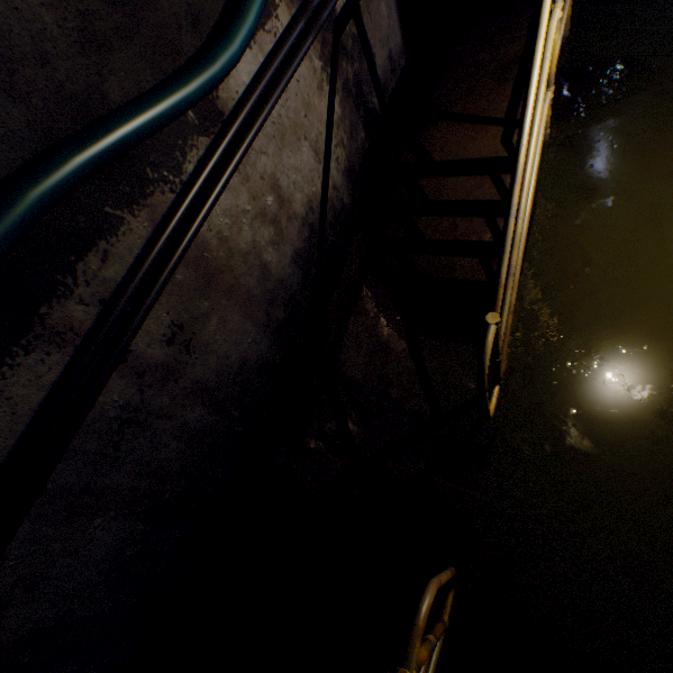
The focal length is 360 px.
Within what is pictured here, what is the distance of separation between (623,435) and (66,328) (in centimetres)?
323

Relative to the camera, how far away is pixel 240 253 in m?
2.18

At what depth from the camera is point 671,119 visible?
3280 mm

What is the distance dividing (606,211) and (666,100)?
1.43 meters

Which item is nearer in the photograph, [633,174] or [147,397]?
[147,397]

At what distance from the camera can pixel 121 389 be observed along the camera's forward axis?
5.55 ft

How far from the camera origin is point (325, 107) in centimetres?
263

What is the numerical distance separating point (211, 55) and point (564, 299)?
295 cm

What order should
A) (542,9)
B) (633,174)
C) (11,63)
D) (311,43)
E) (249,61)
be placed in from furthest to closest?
(633,174), (311,43), (249,61), (542,9), (11,63)

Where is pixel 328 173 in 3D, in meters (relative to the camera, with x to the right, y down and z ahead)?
(-0.06, -1.28, 2.81)

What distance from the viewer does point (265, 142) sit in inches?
86.1

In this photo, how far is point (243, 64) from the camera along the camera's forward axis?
6.38ft

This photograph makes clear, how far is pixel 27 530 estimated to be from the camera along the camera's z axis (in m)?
1.46

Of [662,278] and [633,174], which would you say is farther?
[633,174]

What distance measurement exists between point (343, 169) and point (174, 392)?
2184 millimetres

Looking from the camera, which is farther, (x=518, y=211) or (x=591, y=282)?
(x=591, y=282)

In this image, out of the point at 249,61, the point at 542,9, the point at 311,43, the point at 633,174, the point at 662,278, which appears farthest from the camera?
the point at 633,174

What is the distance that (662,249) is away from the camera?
2.81 meters

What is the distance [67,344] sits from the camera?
147cm

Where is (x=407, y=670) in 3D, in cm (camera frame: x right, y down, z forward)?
(27, 127, 137)

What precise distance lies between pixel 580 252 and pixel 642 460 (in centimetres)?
172

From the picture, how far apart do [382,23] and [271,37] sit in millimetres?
1636

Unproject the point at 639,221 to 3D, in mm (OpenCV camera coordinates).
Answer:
(2557, -972, 2981)
